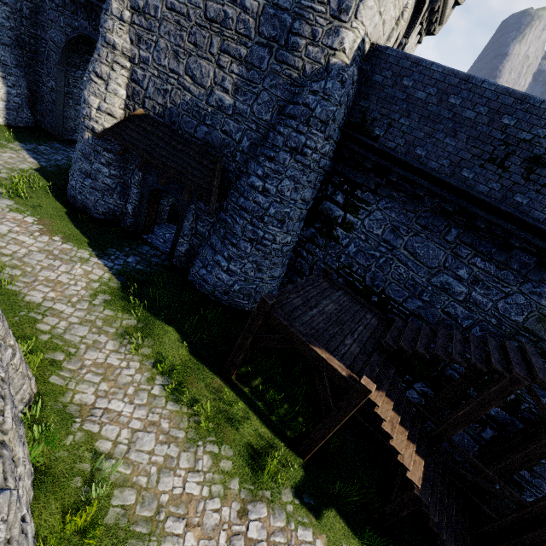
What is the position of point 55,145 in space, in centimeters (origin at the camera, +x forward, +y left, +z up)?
(1759, 1399, 822)

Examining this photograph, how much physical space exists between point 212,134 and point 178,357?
8026mm

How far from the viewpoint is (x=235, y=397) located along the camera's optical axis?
26.1 feet

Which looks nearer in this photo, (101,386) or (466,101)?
(101,386)

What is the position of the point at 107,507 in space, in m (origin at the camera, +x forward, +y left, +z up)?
(5.07, 3.08, -4.35)

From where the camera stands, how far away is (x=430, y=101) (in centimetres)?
817

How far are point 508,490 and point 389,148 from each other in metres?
9.84

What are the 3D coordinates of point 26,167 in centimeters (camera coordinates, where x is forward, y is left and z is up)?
(1386, 1254, 535)

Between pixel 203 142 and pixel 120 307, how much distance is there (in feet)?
22.2

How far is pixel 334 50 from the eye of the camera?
7855 mm

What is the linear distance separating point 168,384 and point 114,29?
514 inches

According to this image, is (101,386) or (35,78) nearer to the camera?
(101,386)

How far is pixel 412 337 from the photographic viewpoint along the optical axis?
7840 millimetres

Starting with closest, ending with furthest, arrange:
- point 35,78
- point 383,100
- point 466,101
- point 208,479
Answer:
point 208,479
point 466,101
point 383,100
point 35,78

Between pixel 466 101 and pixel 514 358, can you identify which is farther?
pixel 466 101

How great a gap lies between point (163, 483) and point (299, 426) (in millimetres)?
3810

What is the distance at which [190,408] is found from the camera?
744 cm

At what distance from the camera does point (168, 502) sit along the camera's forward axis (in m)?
5.58

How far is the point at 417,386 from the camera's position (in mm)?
10555

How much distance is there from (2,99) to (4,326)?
65.7 feet

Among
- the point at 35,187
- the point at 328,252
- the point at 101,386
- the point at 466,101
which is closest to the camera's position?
the point at 101,386

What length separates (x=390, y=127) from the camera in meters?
8.88

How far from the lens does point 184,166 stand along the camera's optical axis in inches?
408
